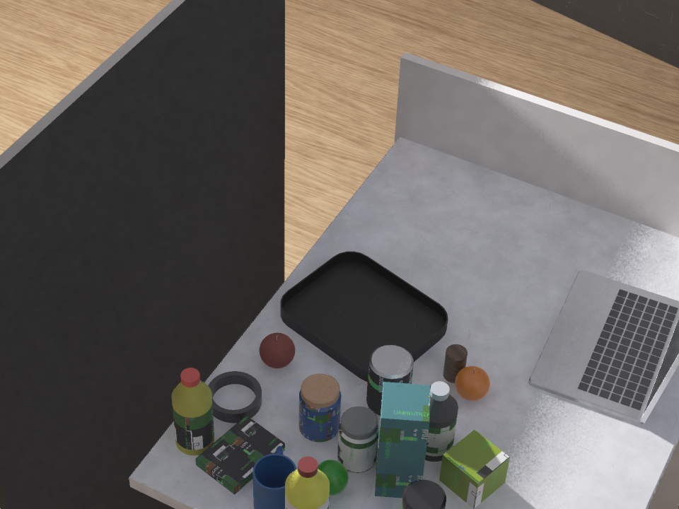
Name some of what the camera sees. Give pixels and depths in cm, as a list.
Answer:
- bottle [307,486]: 204.4 cm
- mug [271,480]: 219.9 cm

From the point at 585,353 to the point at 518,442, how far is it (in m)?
0.236

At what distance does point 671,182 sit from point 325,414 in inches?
33.11

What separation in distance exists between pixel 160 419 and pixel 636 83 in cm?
223.0

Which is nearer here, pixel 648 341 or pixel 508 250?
pixel 648 341

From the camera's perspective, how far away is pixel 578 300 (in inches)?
99.03

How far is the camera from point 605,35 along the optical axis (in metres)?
4.681

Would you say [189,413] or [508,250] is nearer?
[189,413]

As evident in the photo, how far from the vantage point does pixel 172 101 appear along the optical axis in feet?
8.246

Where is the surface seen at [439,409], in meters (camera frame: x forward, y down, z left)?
(2.184, 0.247, -0.160)

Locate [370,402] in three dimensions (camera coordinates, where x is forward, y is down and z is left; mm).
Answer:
(2315, 250, -53)

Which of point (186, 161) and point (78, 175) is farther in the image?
point (186, 161)

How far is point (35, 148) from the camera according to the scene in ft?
7.077

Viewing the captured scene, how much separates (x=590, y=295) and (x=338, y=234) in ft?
1.612

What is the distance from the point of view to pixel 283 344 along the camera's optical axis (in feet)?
7.743

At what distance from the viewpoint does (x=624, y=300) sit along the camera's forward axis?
2517 mm

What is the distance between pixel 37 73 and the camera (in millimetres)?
4441

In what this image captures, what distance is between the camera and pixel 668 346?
2.441 m
